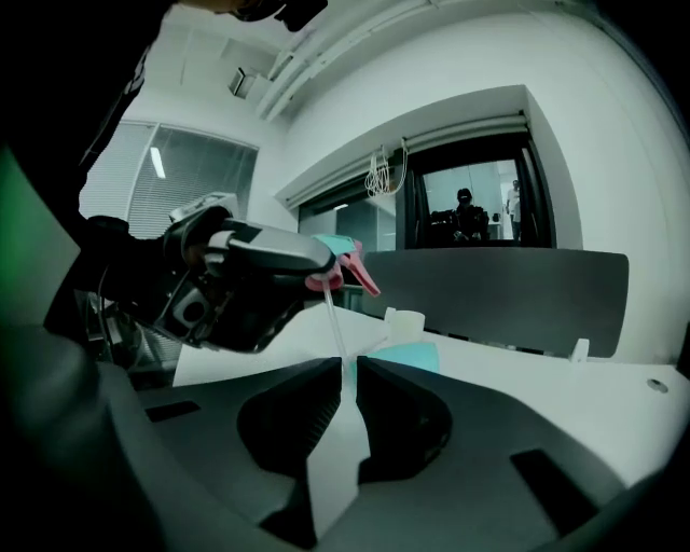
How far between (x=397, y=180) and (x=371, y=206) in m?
0.473

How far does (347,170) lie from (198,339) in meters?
1.310

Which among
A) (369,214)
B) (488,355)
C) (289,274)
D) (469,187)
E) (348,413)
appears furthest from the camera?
(369,214)

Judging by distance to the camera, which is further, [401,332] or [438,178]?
[438,178]

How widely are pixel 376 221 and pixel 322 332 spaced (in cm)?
112.5

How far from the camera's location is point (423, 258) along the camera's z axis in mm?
444

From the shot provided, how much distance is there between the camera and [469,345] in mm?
337

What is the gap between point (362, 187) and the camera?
1.340 meters

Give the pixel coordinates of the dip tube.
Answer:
[334, 323]

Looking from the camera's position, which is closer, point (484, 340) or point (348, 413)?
point (348, 413)

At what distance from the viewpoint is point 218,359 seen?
259mm

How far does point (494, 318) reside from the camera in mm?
307

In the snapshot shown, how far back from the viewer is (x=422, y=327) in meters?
0.346

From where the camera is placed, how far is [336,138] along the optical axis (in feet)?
3.081

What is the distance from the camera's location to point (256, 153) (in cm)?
143.9

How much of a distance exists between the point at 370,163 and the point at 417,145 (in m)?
0.333

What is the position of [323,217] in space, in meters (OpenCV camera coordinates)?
(-0.238, -0.696, 1.806)

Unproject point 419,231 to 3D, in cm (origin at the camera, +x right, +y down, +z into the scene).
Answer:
(48.1, -29.7, 96.9)
